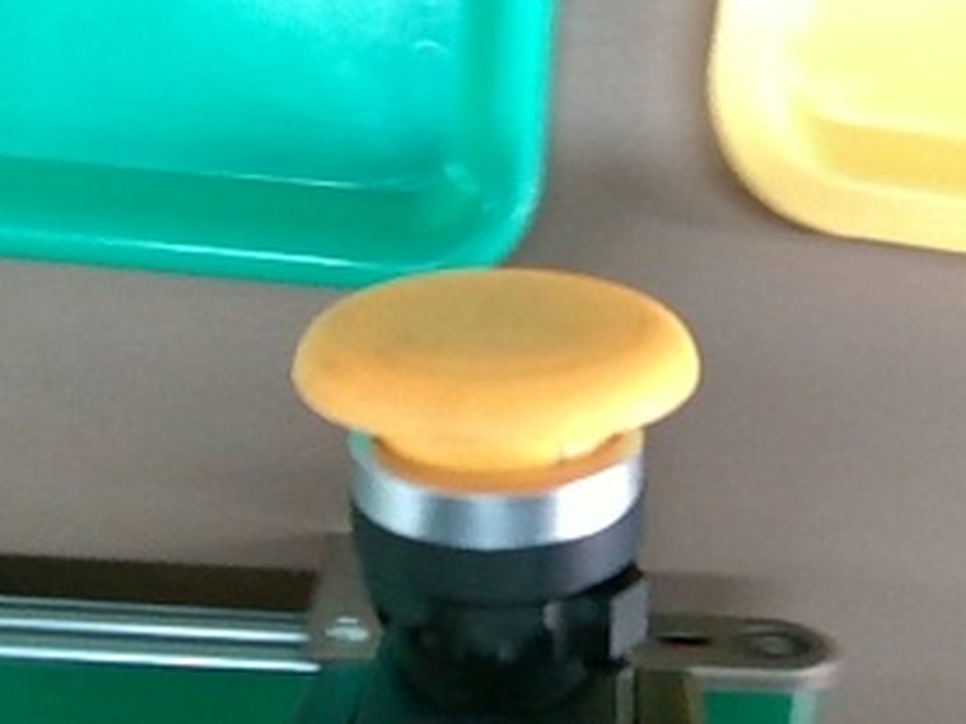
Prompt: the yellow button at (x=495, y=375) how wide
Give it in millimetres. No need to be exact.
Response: 41 millimetres

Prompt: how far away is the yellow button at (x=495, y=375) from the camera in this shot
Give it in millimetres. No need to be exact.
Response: 132 millimetres

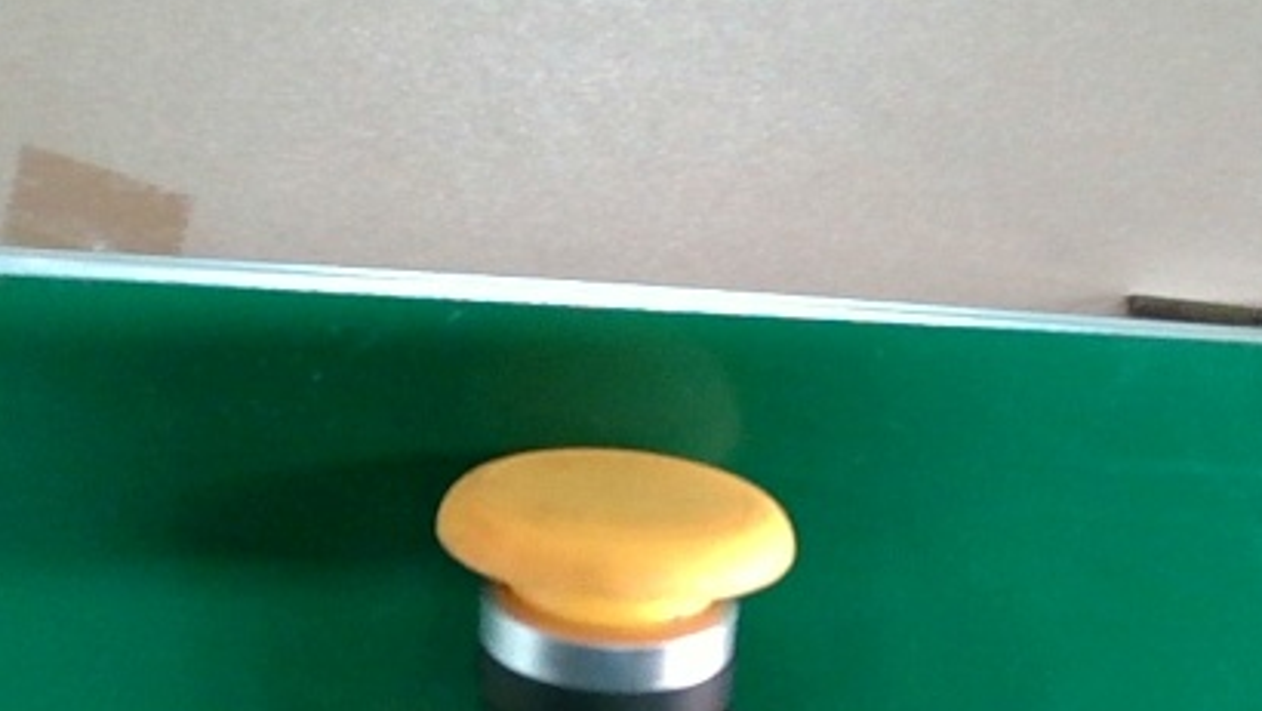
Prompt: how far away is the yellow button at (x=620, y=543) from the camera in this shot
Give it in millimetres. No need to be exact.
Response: 127 millimetres

